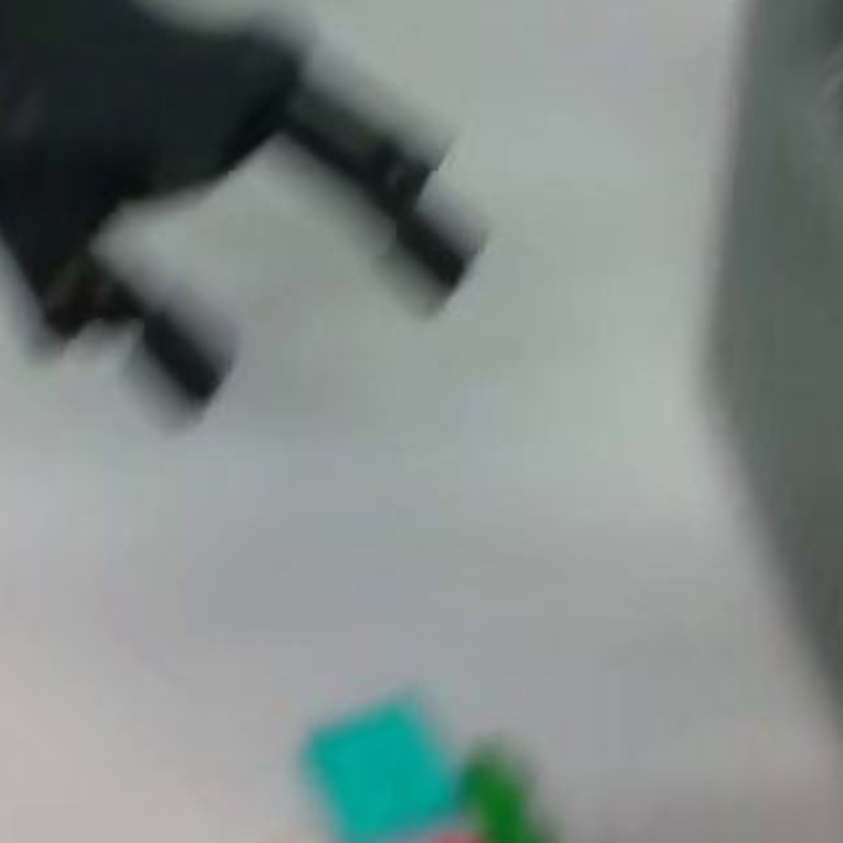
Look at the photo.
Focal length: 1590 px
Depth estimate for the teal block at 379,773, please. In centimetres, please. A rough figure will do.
It's roughly 39cm from the lens.

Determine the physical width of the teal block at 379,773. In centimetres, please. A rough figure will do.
About 3cm across.

